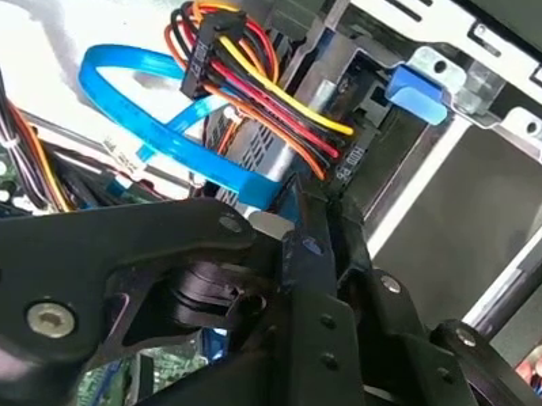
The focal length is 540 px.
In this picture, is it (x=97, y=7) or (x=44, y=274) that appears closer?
(x=44, y=274)

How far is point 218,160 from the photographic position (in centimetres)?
15.5

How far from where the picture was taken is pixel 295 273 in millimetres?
114

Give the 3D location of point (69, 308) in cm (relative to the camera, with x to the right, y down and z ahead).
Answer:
(-2.8, 1.5, 7.5)

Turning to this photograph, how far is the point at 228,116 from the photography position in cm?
23.1

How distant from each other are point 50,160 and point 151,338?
0.522 ft

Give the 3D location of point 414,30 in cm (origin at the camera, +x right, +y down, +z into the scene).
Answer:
(3.5, -4.1, 13.1)

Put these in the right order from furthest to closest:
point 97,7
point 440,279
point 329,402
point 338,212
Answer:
point 97,7 → point 440,279 → point 338,212 → point 329,402

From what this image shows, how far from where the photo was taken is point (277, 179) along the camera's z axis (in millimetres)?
169

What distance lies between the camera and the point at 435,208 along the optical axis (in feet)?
0.81

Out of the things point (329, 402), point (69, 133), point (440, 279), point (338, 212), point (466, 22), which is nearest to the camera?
point (329, 402)

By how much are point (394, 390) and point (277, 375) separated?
29 millimetres

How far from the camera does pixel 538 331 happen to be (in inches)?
6.81

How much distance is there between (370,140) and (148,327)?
0.270ft

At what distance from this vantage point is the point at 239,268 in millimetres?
113

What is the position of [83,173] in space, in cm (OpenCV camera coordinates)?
(-8.6, -1.4, 25.1)

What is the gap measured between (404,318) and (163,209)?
0.187 ft

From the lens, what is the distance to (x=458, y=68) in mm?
147

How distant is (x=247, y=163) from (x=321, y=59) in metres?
0.05

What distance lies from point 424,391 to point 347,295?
4.6 centimetres

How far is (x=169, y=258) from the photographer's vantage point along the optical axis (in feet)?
0.32

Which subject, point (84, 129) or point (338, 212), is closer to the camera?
point (338, 212)
